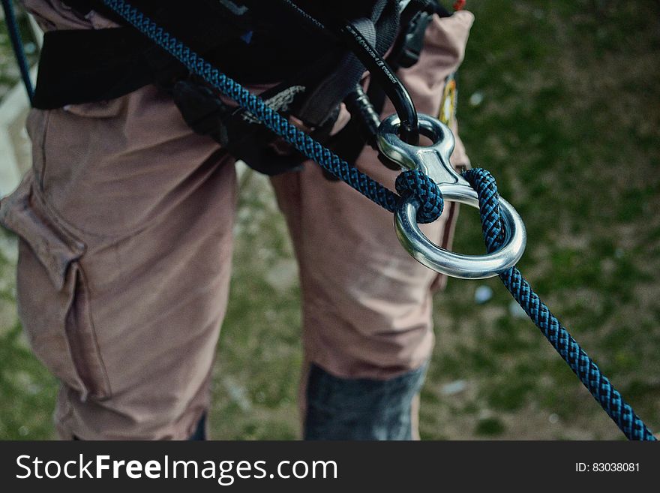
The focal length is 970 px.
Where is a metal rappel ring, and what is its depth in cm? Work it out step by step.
Position in the image: (450, 192)
Edge pixels: (390, 117), (492, 276)
Apparent span = sqrt((492 - 390)^2 + (276 - 117)^2) = 189 px
True span: about 14.0 cm
Depth = focal length * true span / apparent span = 970 * 14.0 / 189 = 71.9 cm
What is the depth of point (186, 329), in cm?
106.0
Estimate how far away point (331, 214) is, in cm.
108.2
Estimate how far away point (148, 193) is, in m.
0.950
